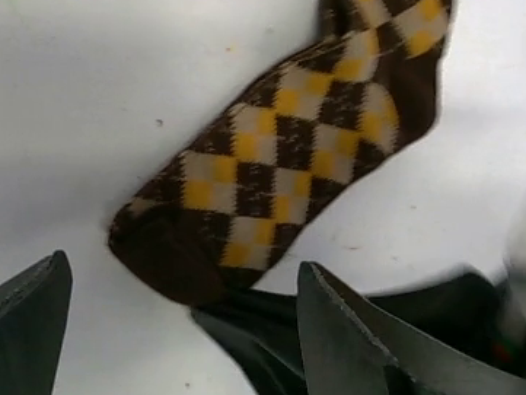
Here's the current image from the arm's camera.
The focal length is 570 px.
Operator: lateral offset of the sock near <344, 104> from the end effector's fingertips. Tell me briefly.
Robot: Estimate: 6.8cm to the right.
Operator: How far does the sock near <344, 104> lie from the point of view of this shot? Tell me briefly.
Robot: Looks like 26.0cm.
